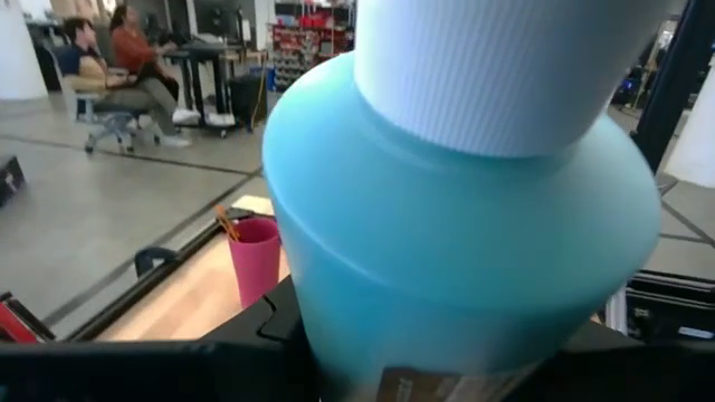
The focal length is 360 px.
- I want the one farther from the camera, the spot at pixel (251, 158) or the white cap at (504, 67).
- The spot at pixel (251, 158)
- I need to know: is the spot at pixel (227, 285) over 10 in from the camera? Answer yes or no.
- Yes
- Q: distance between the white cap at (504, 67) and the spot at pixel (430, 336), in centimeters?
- 3.1 cm
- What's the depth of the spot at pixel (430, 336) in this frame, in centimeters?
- 4.4 cm
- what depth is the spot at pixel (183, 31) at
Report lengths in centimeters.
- 378.1 cm
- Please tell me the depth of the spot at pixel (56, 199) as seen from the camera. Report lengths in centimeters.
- 256.1 cm
